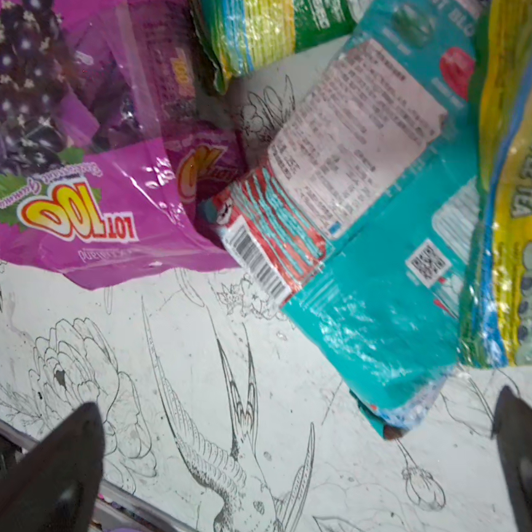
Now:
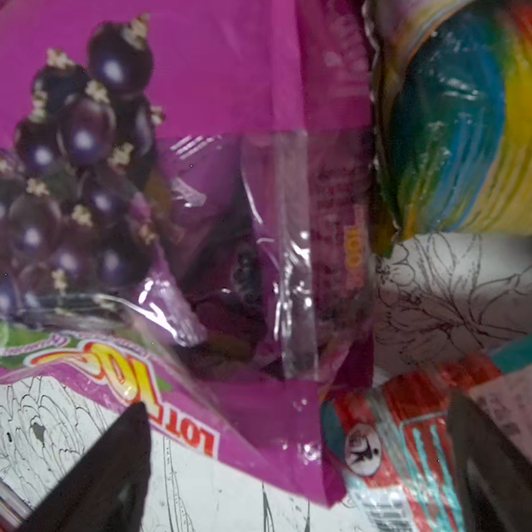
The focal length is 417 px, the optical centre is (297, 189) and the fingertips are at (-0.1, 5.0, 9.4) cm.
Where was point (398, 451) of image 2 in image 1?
[239, 198]
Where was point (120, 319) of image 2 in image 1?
[58, 140]
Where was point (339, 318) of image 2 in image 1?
[179, 112]
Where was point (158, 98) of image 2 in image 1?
[59, 11]
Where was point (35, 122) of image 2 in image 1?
[0, 42]
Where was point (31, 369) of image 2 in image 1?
[29, 233]
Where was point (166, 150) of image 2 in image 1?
[66, 35]
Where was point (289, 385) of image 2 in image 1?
[150, 148]
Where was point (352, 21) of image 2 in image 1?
out of view
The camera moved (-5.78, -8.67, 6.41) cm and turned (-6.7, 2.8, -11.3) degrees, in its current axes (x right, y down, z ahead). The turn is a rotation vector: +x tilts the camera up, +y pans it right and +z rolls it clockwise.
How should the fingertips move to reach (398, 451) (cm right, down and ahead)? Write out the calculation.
Match in image 1: (239, 198)
Lens distortion: small
Corrected for the turn = (239, 198) rotated by (6.7, -2.8, 11.3) degrees = (222, 136)
Parallax in y = 136 - 451 = -315 px
Pixels from centre = 136 - 189 = -53 px
Depth = (focal length * move down - pixels from centre * move ahead) / parallax = (417 * (-8.67) - (-53) * 6.41) / (-315) = (-3615.39 - (-339.73)) / (-315) = -3275.66 / (-315) = 10.4 cm
Right of the camera ~ 2.5 cm
Down from the camera ~ 6.1 cm
Offset = (right, down, depth) - fingertips = (2.5, 6.1, 10.4) - (-0.1, 5.0, 9.4) = (2.6, 1.1, 1.0) cm
Between the fingers? maybe
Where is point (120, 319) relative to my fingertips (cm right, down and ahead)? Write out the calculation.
Match in image 1: (58, 140)
Lens distortion: small
Corrected for the turn = (58, 140) rotated by (6.7, -2.8, 11.3) degrees = (43, 36)
Parallax in y = 36 - 319 = -283 px
Pixels from centre = 36 - 189 = -153 px
Depth = (focal length * move down - pixels from centre * move ahead) / parallax = (417 * (-8.67) - (-153) * 6.41) / (-283) = (-3615.39 - (-980.73)) / (-283) = -2634.66 / (-283) = 9.3 cm
Right of the camera ~ -4.0 cm
Down from the camera ~ 2.7 cm
Offset = (right, down, depth) - fingertips = (-4.0, 2.7, 9.3) - (-0.1, 5.0, 9.4) = (-3.9, -2.3, -0.1) cm
Between the fingers? no
